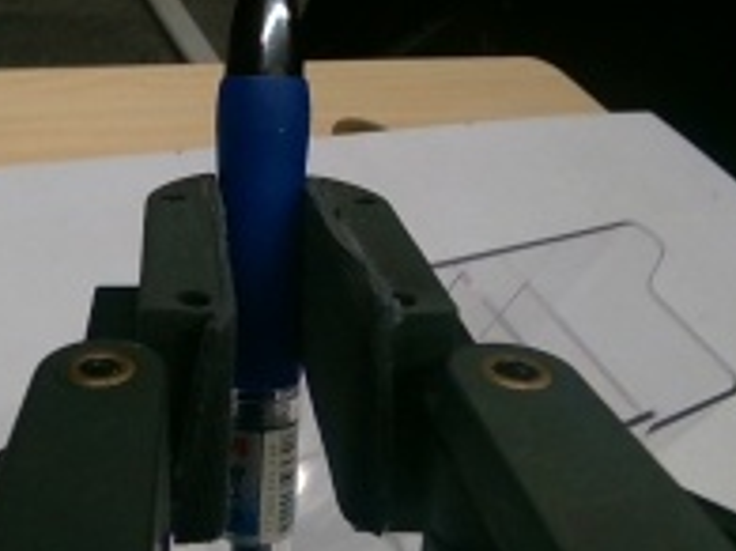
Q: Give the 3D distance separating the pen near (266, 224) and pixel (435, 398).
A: roughly 35 millimeters
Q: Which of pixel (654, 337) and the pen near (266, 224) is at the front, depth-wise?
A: the pen near (266, 224)
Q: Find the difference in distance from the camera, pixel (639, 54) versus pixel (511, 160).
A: roughly 677 millimeters
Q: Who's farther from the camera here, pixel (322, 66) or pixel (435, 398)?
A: pixel (322, 66)
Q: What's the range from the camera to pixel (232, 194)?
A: roughly 104 millimeters
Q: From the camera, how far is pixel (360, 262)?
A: roughly 89 millimeters
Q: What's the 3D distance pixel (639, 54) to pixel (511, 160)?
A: roughly 767 millimeters
